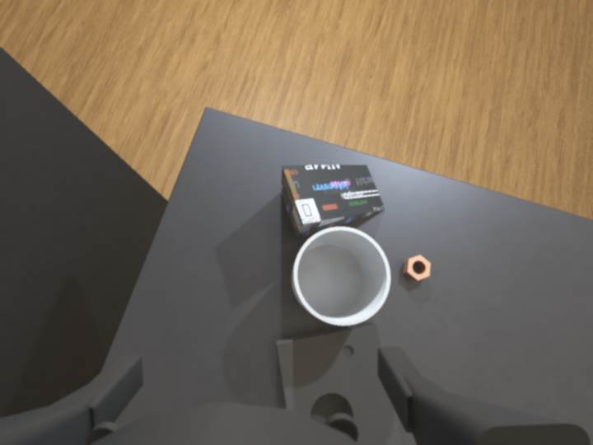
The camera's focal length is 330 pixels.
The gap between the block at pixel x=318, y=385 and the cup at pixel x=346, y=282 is 1 cm.
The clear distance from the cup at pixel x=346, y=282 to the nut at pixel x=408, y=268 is 5 cm.
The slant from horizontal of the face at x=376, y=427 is 0 degrees.
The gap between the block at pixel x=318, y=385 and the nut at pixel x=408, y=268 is 7 cm.
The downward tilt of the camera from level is 76 degrees.
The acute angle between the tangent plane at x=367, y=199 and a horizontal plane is 35 degrees.
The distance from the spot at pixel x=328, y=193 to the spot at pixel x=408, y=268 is 13 cm.
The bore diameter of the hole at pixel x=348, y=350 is 1 cm.
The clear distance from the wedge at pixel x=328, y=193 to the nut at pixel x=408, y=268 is 7 cm.
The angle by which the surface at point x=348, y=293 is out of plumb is 90 degrees.
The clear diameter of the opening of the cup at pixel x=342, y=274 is 8 cm.
